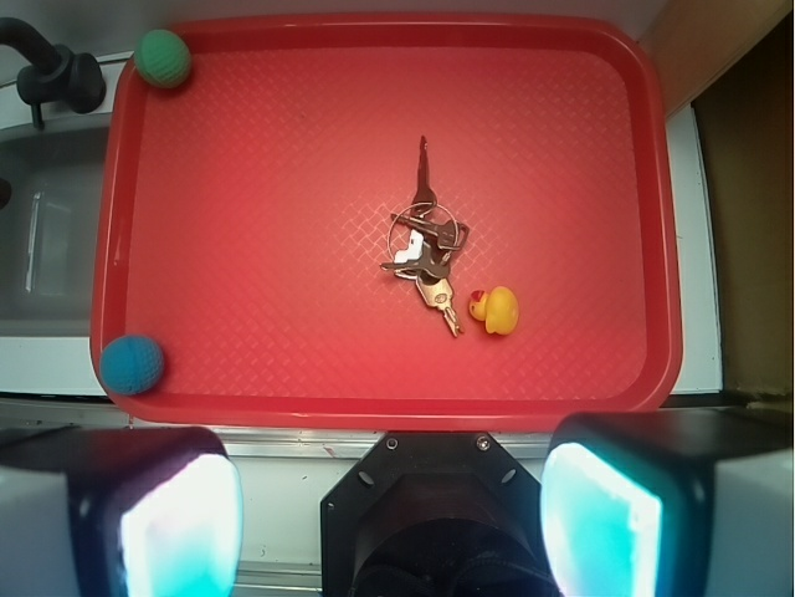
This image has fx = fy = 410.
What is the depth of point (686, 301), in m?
0.307
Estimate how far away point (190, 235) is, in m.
0.321
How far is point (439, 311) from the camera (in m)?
0.307
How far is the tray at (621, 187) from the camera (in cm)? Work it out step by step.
Real size ≈ 44.5 cm
Edge pixels: (101, 219), (673, 226)
Size in the image = √((673 - 101)² + (226 - 219)²) = 572 px
Depth = focal length × real size / size in the image = 410 × 44.5 / 572 = 31.9 cm
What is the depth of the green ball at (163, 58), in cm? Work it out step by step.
Real size ≈ 4.6 cm
Edge pixels: (143, 79), (182, 40)
Size in the image = √((182 - 143)² + (79 - 40)²) = 55 px
Depth = focal length × real size / size in the image = 410 × 4.6 / 55 = 34.3 cm
